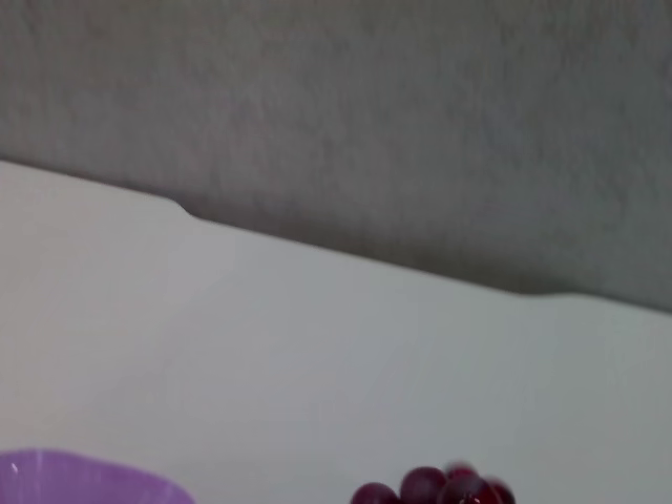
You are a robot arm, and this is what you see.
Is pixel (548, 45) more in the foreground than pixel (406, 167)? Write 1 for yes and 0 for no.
1
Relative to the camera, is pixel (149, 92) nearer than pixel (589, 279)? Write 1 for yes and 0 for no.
0
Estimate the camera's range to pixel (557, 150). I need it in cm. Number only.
48
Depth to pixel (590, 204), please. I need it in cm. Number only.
49
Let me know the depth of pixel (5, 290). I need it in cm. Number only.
50
